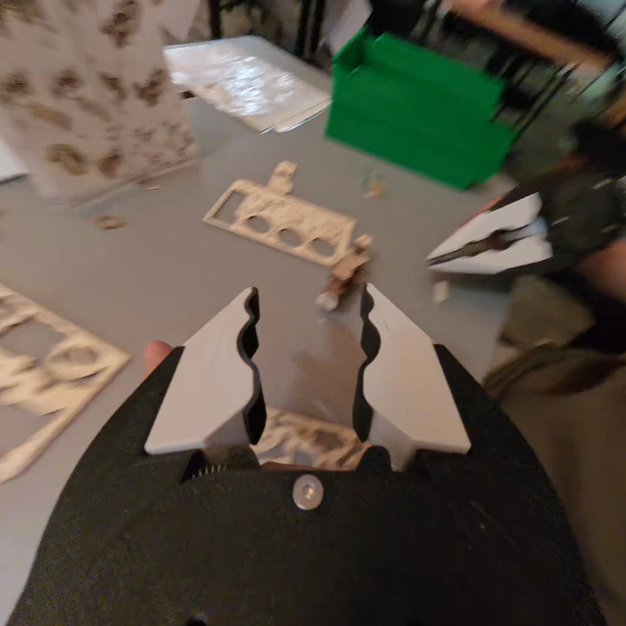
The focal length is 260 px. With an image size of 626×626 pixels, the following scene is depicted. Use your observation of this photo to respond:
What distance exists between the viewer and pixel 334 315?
27.6cm

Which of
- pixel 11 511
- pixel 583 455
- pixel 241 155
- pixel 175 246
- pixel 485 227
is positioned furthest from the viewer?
pixel 241 155

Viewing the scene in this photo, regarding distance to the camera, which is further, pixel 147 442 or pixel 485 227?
pixel 485 227

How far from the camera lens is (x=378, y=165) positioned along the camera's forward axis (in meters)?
0.448

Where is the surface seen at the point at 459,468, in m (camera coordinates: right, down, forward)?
(0.032, 0.034, 0.058)

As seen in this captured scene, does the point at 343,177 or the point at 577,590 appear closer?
the point at 577,590

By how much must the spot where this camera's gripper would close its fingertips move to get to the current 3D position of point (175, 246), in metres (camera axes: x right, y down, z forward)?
(-0.145, -0.056, 0.124)

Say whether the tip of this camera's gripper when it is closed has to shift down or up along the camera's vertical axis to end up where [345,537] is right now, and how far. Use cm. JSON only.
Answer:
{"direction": "down", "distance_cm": 5.2}

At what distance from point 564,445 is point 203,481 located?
0.294 m

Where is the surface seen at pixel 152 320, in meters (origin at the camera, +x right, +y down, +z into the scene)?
(-0.141, 0.006, 0.231)

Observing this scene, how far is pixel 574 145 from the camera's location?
1565 mm

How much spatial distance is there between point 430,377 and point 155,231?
306 mm

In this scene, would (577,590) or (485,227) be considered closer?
(577,590)

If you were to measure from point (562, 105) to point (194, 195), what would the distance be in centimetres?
483.8

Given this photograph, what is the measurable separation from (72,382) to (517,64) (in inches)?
99.46

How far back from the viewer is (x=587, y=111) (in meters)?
3.045

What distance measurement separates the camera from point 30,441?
6.67 inches

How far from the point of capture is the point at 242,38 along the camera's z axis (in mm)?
606

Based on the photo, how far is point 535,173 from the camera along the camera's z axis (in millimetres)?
2168

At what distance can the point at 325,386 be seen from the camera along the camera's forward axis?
0.235 m

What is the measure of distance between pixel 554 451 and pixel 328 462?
0.191 meters

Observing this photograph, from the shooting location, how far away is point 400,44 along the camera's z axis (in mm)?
477

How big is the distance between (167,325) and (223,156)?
27.1 centimetres

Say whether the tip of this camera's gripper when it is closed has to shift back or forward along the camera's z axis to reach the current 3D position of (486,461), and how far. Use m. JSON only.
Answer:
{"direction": "back", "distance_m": 0.094}

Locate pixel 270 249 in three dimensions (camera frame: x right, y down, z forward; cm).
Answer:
(-4.9, -7.3, 30.2)

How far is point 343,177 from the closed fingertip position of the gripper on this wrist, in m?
0.326

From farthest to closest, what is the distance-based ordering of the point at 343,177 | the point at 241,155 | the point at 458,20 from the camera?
the point at 458,20, the point at 343,177, the point at 241,155
